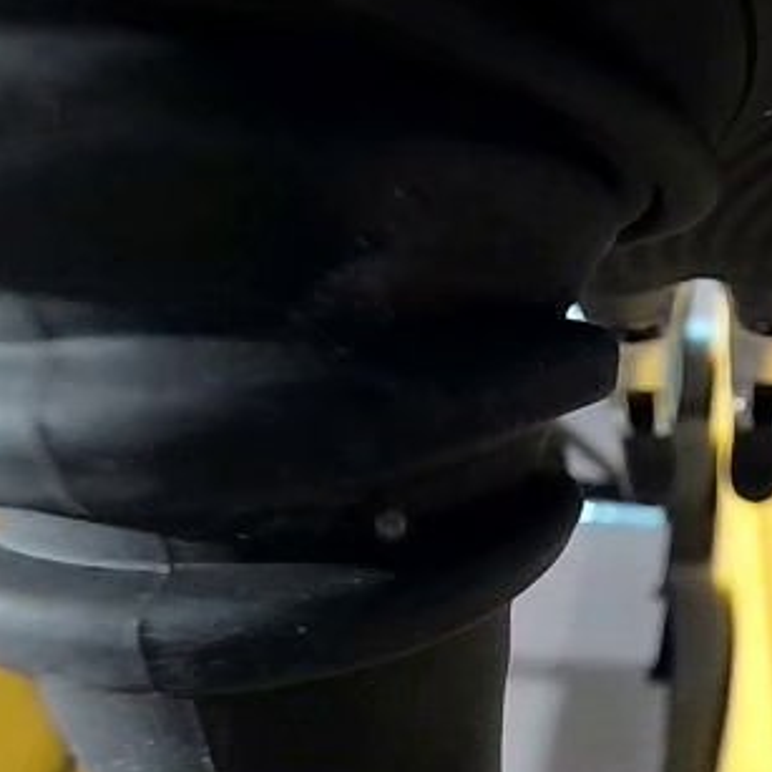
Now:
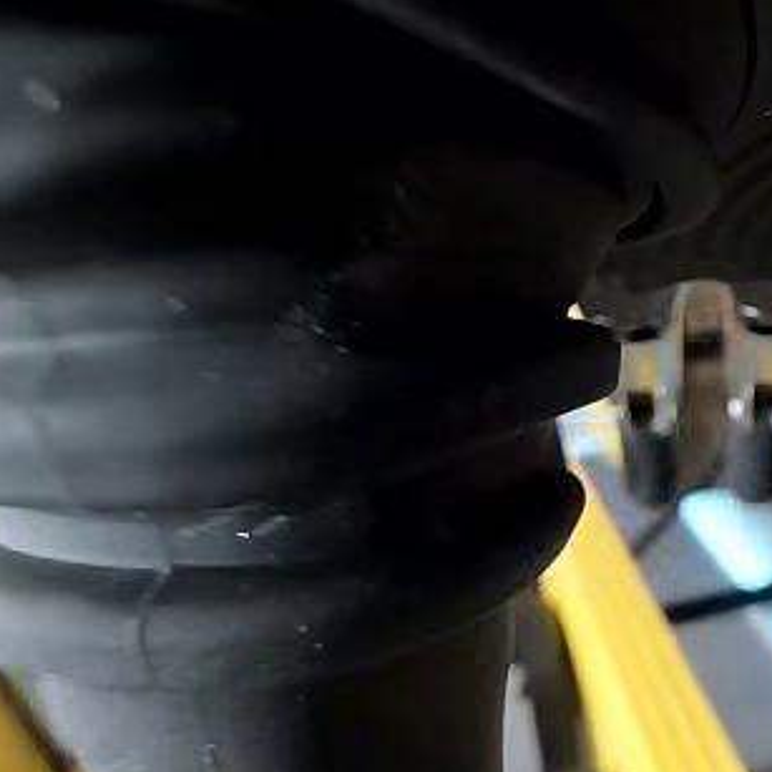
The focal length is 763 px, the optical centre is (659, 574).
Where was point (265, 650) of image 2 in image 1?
on the gripper
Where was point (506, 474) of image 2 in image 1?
on the gripper
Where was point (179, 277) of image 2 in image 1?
on the gripper
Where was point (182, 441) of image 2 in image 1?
on the gripper
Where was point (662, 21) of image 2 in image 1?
on the gripper
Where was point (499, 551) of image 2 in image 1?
on the gripper
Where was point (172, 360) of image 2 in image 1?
on the gripper
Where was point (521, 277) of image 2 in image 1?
on the gripper
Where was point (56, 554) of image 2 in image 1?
on the gripper
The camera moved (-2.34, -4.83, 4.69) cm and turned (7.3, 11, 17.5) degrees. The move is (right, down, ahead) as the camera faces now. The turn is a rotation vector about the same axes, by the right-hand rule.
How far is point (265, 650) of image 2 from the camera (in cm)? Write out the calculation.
In image 1: it moves with the camera, so can't triangulate
Depth by eye ≈ 5.8 cm
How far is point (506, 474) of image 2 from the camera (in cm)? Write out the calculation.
In image 1: it moves with the camera, so can't triangulate
Depth by eye ≈ 7.0 cm
